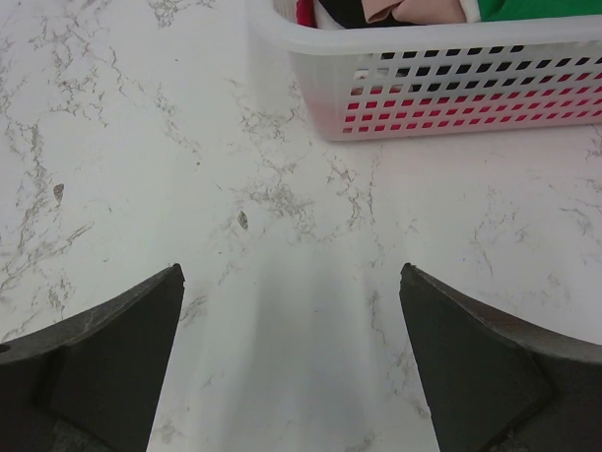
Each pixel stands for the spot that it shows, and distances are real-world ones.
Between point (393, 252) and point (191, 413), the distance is 13.7 cm.
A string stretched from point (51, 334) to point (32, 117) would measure 27.5 cm.
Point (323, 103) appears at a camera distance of 21.7 cm.
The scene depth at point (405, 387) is 18.9 cm.
